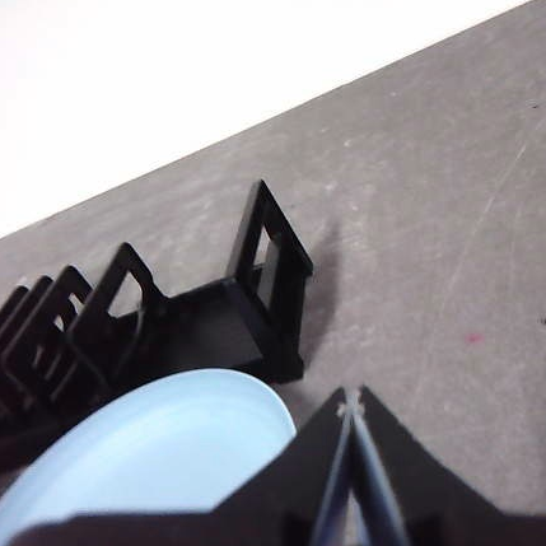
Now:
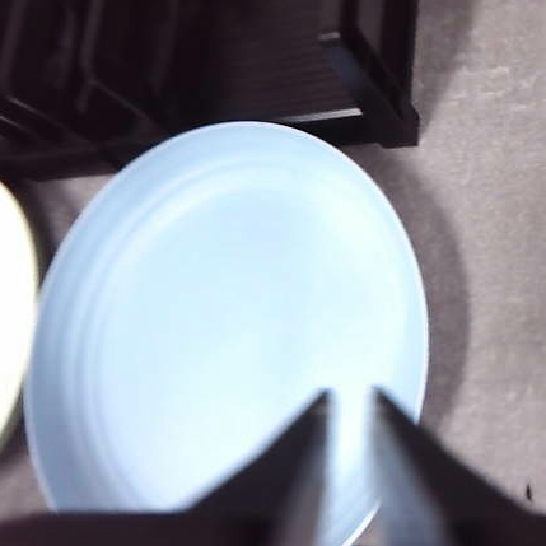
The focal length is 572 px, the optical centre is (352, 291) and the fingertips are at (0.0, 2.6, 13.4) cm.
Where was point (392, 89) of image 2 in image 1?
[280, 333]
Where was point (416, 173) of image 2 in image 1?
[301, 392]
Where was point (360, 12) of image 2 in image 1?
[258, 288]
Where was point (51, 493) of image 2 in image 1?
out of view
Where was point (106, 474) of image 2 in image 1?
out of view
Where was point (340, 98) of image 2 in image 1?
[247, 352]
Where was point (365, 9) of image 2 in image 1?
[261, 286]
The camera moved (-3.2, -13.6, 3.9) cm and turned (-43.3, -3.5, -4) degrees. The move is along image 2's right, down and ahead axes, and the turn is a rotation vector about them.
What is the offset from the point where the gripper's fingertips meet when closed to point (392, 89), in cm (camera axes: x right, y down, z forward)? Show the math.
Match in image 1: (280, 333)
Lens distortion: small
Without the rotation = (280, 333) rotated by (43.3, 3.5, 4) degrees = (317, -178)
Shift in y = -178 − 89 = -267 px
Pixels from centre = -178 − 291 = -469 px
Depth = (focal length × move down − pixels from centre × move ahead) ÷ shift = (572 × (-13.6) − (-469) × 3.9) ÷ (-267) = (-7779.2 − (-1829.1)) ÷ (-267) = -5950.1 ÷ (-267) = 22.3 cm
Right of the camera = (x − centre x) × depth ÷ focal length = (392 − 352) × 22.3 ÷ 572 = 1.6 cm
Down from the camera = (y − centre y) × depth ÷ focal length = (89 − 291) × 22.3 ÷ 572 = -7.9 cm
From the fingertips = (right, down, depth) − fingertips = (1.6, -7.9, 22.3) − (0.0, 2.6, 13.4) = (1.6, -10.5, 8.9) cm
Would the fingertips close on that exact spot? no
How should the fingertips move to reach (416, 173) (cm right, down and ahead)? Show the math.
Match in image 1: (301, 392)
Lens distortion: small
Without the rotation = (301, 392) rotated by (43.3, 3.5, 4) degrees = (342, -87)
Shift in y = -87 − 173 = -260 px
Pixels from centre = -87 − 291 = -378 px
Depth = (focal length × move down − pixels from centre × move ahead) ÷ shift = (572 × (-13.6) − (-378) × 3.9) ÷ (-260) = (-7779.2 − (-1474.2)) ÷ (-260) = -6305 ÷ (-260) = 24.2 cm
Right of the camera = (x − centre x) × depth ÷ focal length = (416 − 352) × 24.2 ÷ 572 = 2.7 cm
Down from the camera = (y − centre y) × depth ÷ focal length = (173 − 291) × 24.2 ÷ 572 = -5.0 cm
From the fingertips = (right, down, depth) − fingertips = (2.7, -5.0, 24.2) − (0.0, 2.6, 13.4) = (2.7, -7.6, 10.8) cm
Would the fingertips close on that exact spot? no
